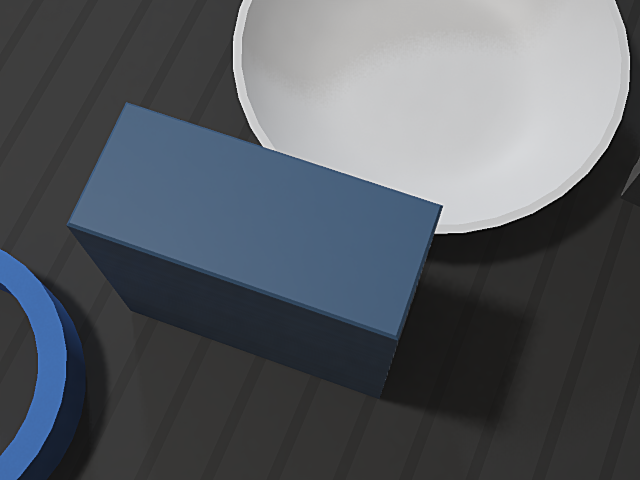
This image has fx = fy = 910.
Input: What's the distance from my viewpoint to the bowl at (438, 95)?
Options: 334 mm | 660 mm
Output: 334 mm
Input: What's the distance from my viewpoint to the box at (255, 247)?
Options: 230 mm | 734 mm | 339 mm | 499 mm
Output: 230 mm
Input: What's the distance from my viewpoint to the spot at pixel (632, 185)?
Options: 615 mm | 313 mm
Output: 313 mm
Input: What's the distance from my viewpoint to the spot at pixel (328, 419)?
Options: 298 mm | 461 mm
Output: 298 mm
Input: What's the distance from my viewpoint to the spot at pixel (423, 50)?
Options: 341 mm | 174 mm
Output: 341 mm
Input: What's the distance from my viewpoint to the spot at pixel (148, 157)?
Options: 79 mm | 165 mm | 239 mm | 114 mm
Output: 239 mm
Input: Checking: how far is the spot at pixel (634, 218) from my camera right now?
Options: 211 mm | 322 mm
Output: 322 mm
